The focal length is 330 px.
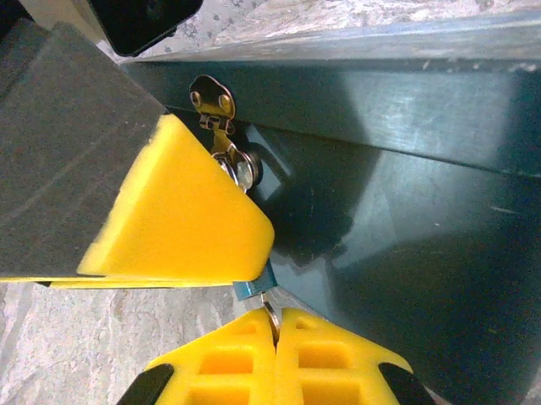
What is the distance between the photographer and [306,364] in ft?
0.23

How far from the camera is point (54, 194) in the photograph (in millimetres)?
60

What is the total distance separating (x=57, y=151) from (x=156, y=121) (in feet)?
0.06

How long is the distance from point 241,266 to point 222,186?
0.02 m

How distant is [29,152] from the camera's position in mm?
62

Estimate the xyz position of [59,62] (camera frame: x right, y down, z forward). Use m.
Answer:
(-0.044, -0.029, 0.067)

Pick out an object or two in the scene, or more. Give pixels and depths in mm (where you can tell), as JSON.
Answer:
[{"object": "key", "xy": [269, 305]}, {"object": "box", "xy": [406, 211]}, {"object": "padlock", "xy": [246, 289], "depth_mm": 82}]

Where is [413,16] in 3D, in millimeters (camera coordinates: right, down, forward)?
(141, -186, 325)

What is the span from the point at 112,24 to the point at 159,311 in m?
0.15

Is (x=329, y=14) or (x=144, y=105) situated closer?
(x=144, y=105)

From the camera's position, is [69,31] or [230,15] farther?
[230,15]

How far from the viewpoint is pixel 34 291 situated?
0.26 meters

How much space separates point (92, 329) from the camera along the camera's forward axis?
20.8cm

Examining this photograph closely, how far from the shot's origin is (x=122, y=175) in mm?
62

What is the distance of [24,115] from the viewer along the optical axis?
64 millimetres

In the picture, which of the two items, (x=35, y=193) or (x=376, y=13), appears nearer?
(x=35, y=193)

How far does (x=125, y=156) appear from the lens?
0.06 meters

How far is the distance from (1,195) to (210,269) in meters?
0.04
